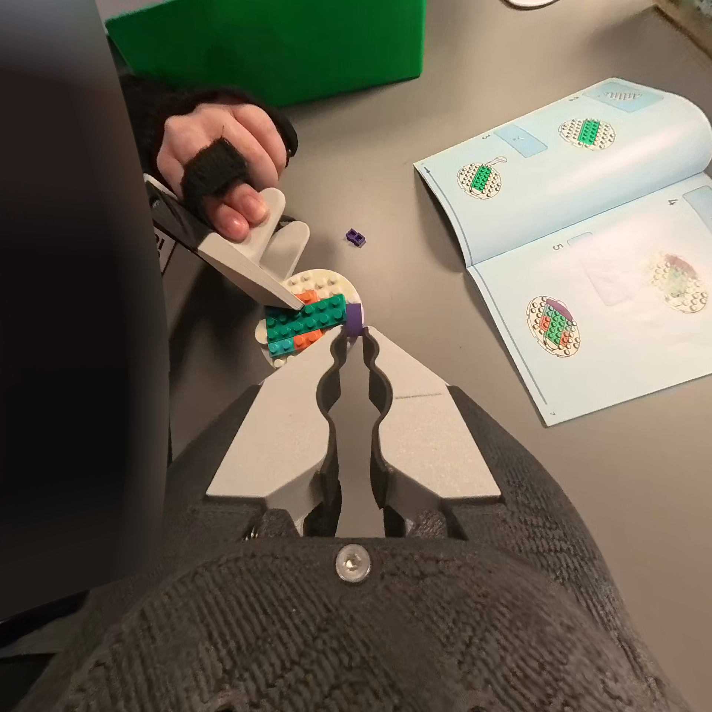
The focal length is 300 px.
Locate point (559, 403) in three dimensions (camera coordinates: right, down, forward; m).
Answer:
(0.133, 0.031, 0.195)

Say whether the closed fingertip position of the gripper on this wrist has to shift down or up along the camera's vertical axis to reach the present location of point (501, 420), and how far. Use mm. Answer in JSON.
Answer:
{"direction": "down", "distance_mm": 57}

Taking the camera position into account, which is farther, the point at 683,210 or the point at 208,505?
the point at 683,210

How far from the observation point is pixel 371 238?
26.2cm

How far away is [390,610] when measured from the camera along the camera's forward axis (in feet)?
0.147

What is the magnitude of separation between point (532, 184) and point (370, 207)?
127 millimetres

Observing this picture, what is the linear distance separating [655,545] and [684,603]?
2.8 cm

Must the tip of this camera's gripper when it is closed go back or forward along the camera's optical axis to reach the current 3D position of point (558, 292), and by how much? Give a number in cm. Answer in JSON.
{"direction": "forward", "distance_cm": 5.9}

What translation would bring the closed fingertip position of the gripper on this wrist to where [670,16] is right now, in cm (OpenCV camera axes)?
(26.0, -26.7, 9.4)

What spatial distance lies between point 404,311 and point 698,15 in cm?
32.1

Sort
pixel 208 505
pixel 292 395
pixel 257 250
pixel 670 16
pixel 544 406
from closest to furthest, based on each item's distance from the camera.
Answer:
pixel 208 505 < pixel 292 395 < pixel 257 250 < pixel 544 406 < pixel 670 16

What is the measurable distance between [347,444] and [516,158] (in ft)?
0.832

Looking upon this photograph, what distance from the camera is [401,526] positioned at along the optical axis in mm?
198

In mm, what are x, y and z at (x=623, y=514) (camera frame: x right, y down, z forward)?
(156, 92, 174)

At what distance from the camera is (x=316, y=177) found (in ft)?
0.966

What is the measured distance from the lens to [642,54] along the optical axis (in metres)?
0.247

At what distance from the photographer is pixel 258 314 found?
0.878 ft

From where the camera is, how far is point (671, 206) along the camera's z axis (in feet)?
0.687

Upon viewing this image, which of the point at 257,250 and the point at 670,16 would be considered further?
the point at 670,16

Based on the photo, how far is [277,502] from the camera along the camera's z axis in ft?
0.211

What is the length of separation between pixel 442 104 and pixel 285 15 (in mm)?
152

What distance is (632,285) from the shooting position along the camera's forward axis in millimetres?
203

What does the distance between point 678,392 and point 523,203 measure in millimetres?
157

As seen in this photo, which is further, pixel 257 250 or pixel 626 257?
pixel 626 257

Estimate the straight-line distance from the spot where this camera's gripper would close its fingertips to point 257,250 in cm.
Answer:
7.3

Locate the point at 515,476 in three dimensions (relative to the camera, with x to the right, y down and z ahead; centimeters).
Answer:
(3.6, 2.7, 6.8)

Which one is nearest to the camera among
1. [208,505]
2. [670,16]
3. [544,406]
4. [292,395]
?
[208,505]
